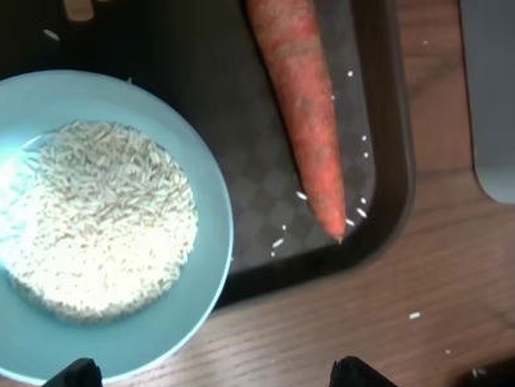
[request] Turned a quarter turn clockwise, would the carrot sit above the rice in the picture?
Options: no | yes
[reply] no
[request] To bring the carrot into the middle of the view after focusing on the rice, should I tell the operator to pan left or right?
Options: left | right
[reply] right
